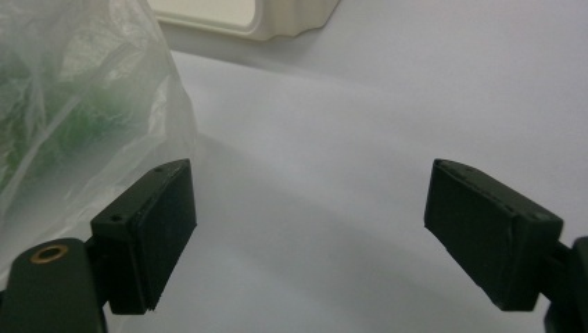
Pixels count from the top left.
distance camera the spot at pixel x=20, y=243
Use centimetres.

~15.1 centimetres

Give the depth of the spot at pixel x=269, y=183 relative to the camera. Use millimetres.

~158 millimetres

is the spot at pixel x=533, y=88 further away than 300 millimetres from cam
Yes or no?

No

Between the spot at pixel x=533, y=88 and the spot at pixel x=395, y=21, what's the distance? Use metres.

~0.097 metres

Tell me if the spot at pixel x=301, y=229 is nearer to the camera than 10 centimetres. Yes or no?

No

